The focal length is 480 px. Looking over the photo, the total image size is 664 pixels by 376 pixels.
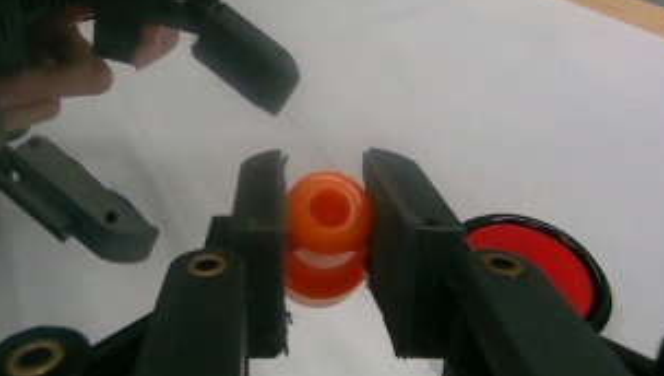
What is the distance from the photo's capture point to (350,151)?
29.5 cm

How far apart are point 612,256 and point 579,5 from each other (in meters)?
0.289

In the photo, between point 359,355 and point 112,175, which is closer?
point 359,355

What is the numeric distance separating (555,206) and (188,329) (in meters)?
0.246

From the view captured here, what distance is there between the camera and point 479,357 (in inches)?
2.70

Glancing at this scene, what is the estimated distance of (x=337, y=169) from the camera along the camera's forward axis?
283 mm

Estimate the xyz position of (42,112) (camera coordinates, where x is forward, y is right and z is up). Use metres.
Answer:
(0.188, -0.123, 0.032)

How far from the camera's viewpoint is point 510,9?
43.0 cm

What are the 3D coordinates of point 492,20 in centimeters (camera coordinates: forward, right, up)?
(41.7, 13.7, 14.5)

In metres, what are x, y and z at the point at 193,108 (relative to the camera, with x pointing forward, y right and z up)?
(0.328, -0.099, 0.057)

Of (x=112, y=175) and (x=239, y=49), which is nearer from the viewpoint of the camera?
(x=239, y=49)

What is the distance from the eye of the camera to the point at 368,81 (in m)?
0.349

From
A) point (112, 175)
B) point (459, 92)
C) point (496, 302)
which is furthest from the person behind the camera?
point (459, 92)

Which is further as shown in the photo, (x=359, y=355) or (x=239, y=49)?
(x=359, y=355)

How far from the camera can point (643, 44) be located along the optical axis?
0.384 metres

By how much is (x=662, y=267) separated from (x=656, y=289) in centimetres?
1.4

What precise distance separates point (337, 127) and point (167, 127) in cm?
11.5

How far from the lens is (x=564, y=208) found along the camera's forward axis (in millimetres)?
262

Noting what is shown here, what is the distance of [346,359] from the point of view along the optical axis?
20.0cm

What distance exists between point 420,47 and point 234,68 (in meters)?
0.257

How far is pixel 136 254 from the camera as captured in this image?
0.384 feet

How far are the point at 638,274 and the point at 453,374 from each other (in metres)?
0.197

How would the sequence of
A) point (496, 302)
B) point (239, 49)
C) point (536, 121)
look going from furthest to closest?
point (536, 121), point (239, 49), point (496, 302)
